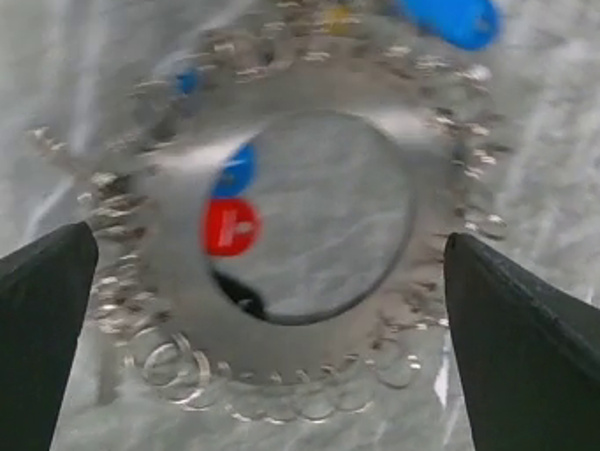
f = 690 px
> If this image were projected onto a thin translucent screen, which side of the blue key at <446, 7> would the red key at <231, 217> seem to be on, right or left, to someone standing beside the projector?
left
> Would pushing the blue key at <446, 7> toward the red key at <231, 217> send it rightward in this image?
no
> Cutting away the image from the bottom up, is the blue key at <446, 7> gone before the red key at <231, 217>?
no
